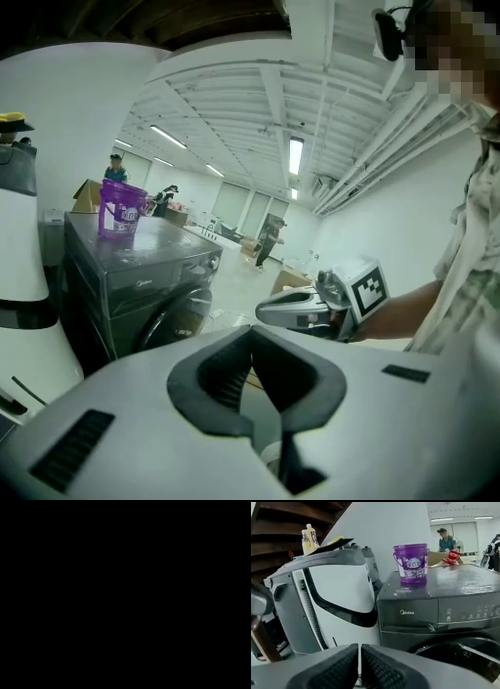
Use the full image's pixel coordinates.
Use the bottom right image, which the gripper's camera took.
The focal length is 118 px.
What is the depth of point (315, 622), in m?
0.678
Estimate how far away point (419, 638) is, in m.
0.404
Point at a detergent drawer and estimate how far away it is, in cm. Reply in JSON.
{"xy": [406, 614], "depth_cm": 40.5}
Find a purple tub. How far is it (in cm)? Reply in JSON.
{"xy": [411, 562], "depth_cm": 51.4}
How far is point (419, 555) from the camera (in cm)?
49.5
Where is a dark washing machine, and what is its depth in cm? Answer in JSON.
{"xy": [461, 626], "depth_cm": 32.8}
